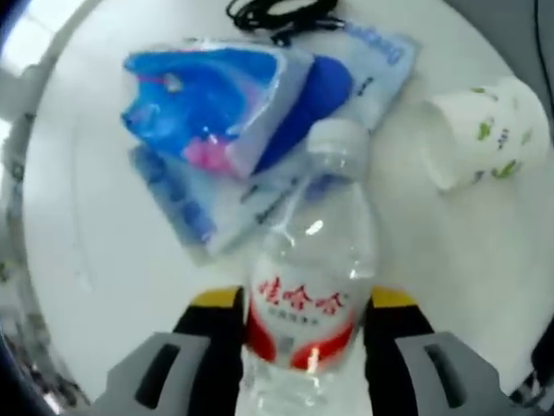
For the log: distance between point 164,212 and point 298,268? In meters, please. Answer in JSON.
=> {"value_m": 0.094}
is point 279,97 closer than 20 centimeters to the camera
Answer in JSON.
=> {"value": true}
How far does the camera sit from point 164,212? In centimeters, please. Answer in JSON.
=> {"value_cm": 12.1}
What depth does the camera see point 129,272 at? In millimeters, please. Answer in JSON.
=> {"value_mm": 158}
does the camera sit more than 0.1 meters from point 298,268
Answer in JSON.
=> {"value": false}
